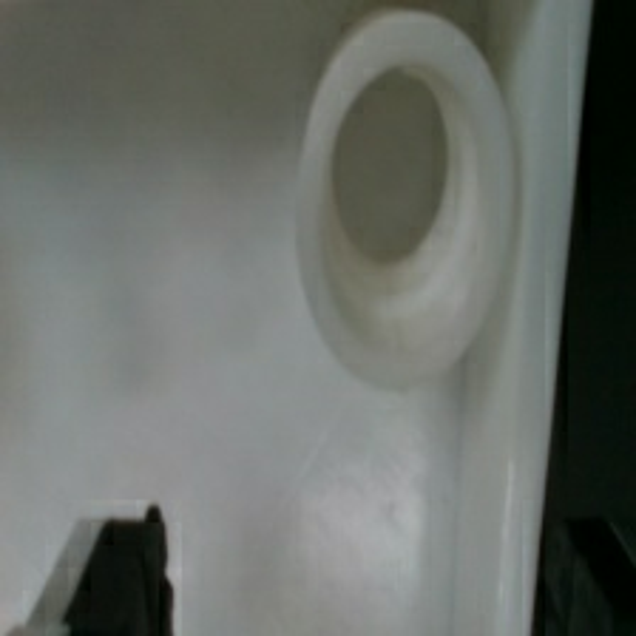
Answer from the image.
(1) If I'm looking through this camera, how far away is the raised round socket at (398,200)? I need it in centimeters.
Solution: 10.0 cm.
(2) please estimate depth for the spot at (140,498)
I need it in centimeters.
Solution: 11.7 cm.
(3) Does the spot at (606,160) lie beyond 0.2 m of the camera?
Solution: No.
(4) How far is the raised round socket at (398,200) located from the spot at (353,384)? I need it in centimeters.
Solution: 2.8 cm.
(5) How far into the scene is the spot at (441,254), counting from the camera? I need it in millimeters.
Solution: 97 mm.
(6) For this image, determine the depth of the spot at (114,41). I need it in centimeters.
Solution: 9.4 cm.
